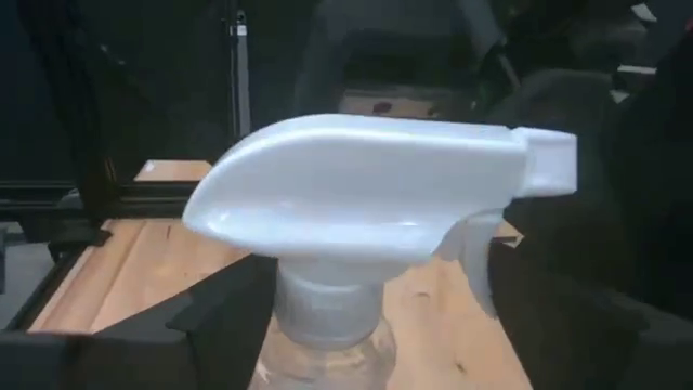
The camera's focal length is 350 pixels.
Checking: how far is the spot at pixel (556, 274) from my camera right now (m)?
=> 0.082 meters from the camera.
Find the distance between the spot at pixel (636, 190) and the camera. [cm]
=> Roughly 9.9 centimeters.
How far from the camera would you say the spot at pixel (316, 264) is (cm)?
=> Around 8.1 centimeters.
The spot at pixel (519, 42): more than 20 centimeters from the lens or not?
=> no
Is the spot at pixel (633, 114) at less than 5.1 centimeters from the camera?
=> no
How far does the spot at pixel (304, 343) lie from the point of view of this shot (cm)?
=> Around 9.7 centimeters.
